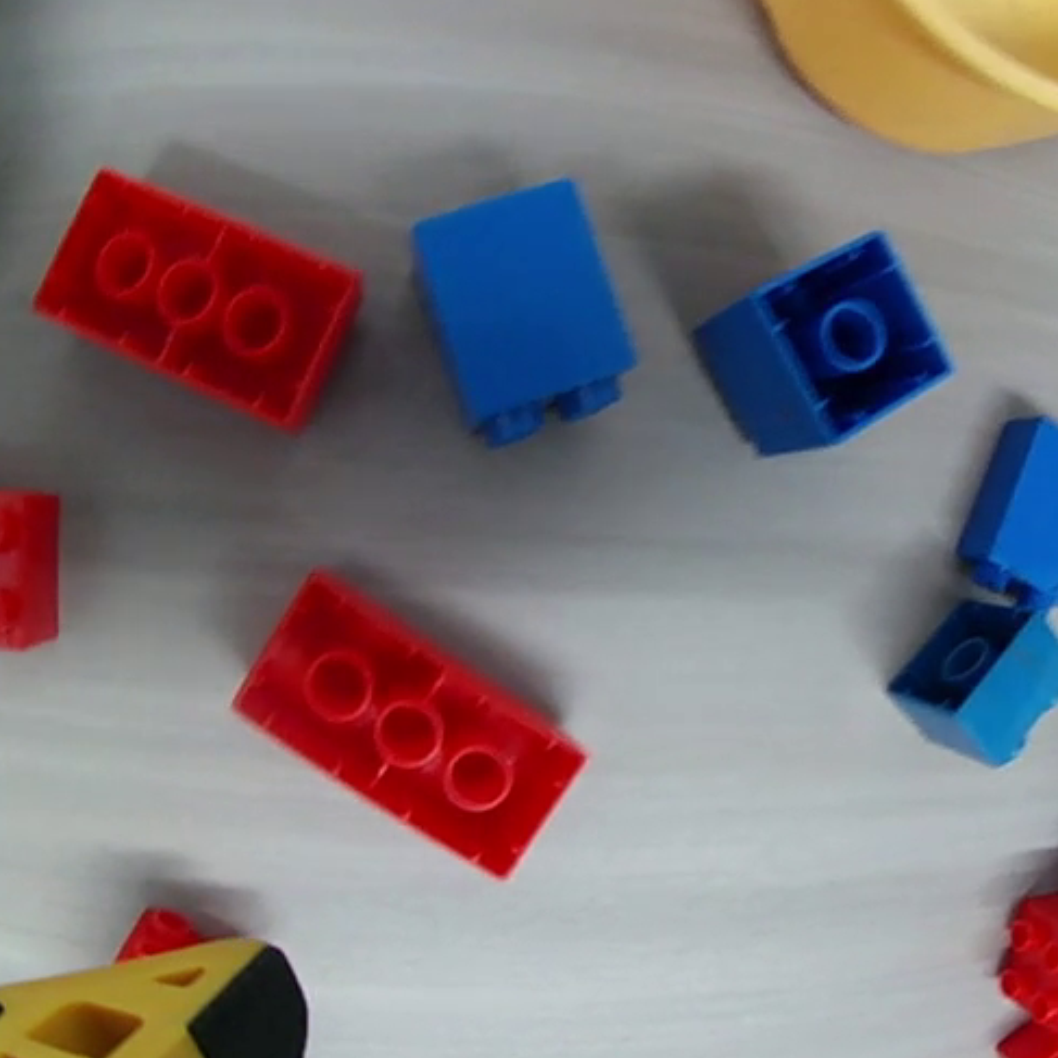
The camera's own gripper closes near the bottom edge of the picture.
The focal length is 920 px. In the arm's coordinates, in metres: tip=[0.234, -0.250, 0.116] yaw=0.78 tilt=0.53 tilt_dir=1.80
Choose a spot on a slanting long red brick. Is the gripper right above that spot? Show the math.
Slanting long red brick: pixel (407, 724)
Going straight down, the gripper lands at: (537, 814)
Offset right in the image ≈ -0.024 m
Offset up in the image ≈ 0.017 m
Image right, in the arm's axes = (cos(yaw), sin(yaw)) = (cos(0.78), sin(0.78)) = (0.711, 0.703)
Image up, in the arm's axes = (-sin(yaw), cos(yaw)) = (-0.703, 0.711)
Move = offset right × image right + offset up × image up = -0.024 × (0.711, 0.703) + 0.017 × (-0.703, 0.711) = (-0.029, -0.005) m
Goal = tip + move = (0.234, -0.250) + (-0.029, -0.005) = (0.205, -0.255) m
Length of the move = √((-0.029)² + (-0.005)²) = 0.029 m
Lined up (within 0.02 m)? 0.029 ≥ 0.02, so no
